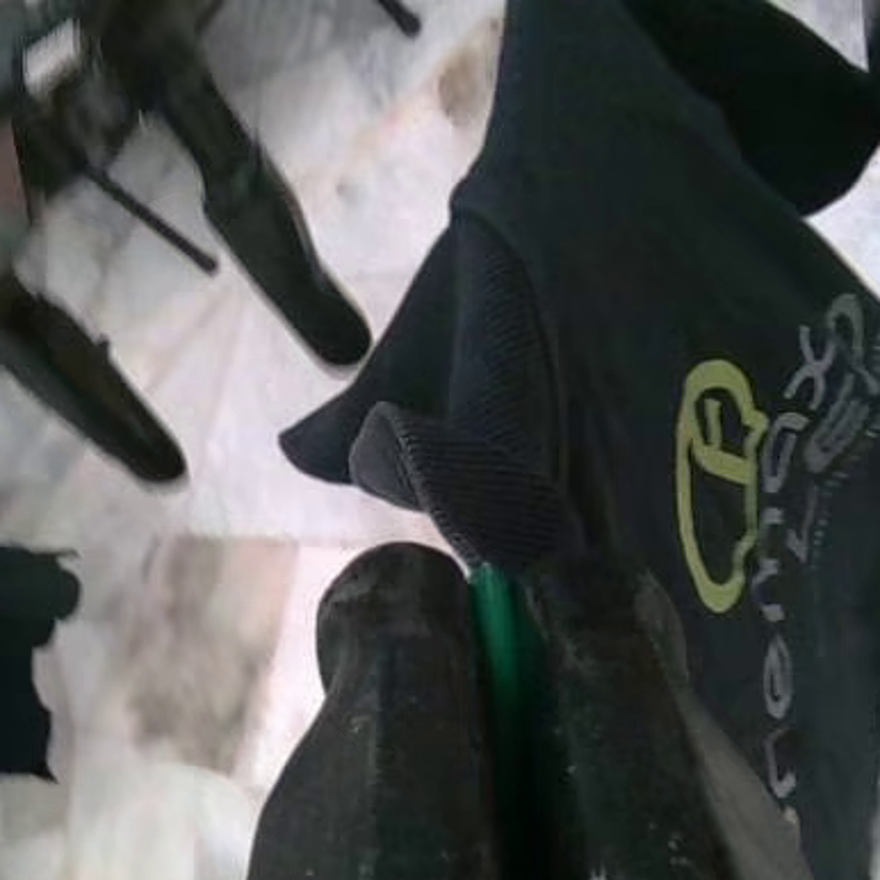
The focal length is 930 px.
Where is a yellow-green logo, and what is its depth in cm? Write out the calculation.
Pixel: (719, 388)
Edge pixels: (711, 609), (726, 361)
Size in pixels = √((726 − 711)² + (609 − 361)²) = 248 px
Physical size ≈ 6.5 cm
Distance = focal length × physical size / size in pixels = 930 × 6.5 / 248 = 24.4 cm
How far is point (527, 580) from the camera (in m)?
0.087
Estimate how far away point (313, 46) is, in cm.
117.3
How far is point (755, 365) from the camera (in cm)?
25.4
